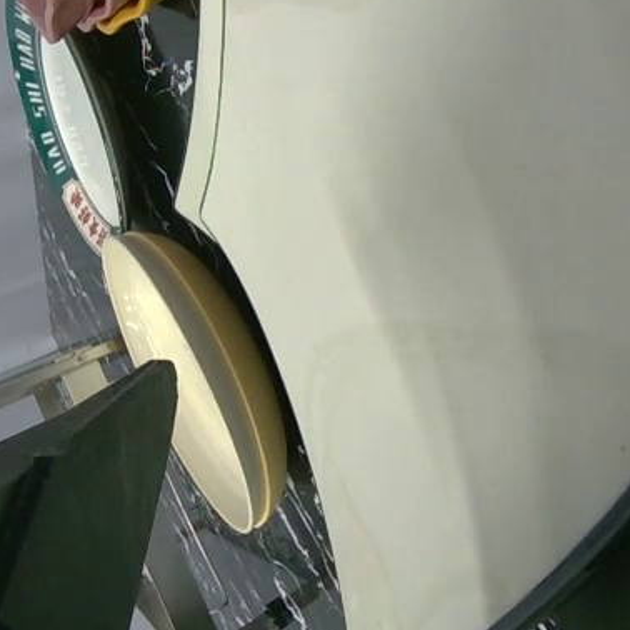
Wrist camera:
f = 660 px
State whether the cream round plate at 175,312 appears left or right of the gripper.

left

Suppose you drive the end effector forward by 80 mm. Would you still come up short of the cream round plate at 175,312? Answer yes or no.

Yes.

